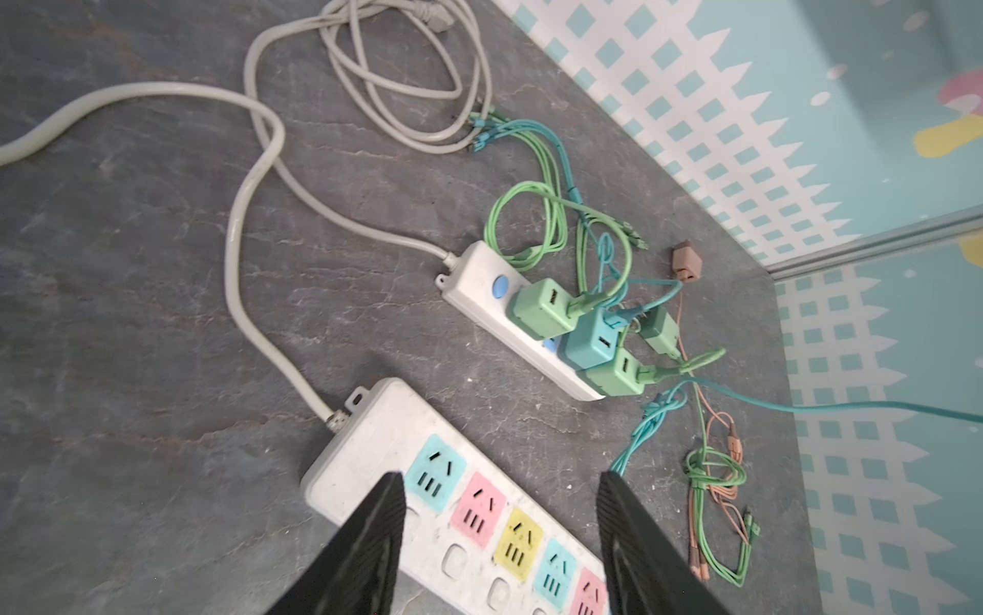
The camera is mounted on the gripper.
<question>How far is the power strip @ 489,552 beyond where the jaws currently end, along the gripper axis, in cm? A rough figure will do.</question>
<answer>7 cm</answer>
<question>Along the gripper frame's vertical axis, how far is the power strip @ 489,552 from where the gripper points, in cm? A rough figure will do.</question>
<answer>16 cm down</answer>
